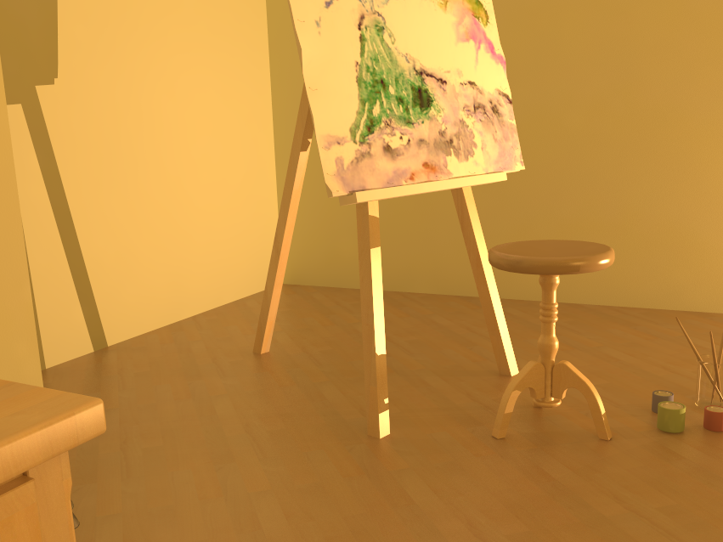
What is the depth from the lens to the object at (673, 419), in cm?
222.1
